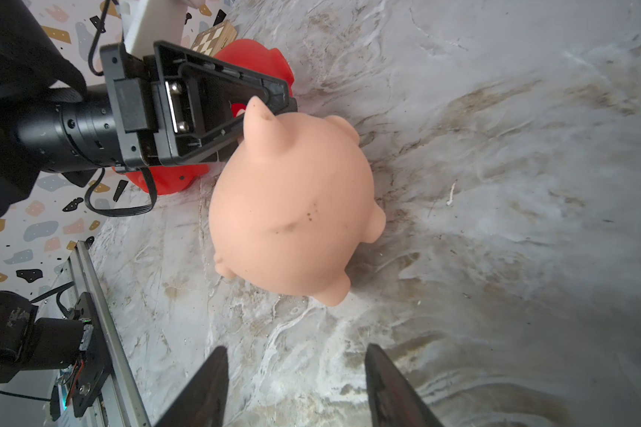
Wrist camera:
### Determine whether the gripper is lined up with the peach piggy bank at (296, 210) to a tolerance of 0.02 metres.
No.

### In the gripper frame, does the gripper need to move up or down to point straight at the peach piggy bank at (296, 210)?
up

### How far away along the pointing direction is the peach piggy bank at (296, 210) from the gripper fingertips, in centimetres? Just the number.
4.6

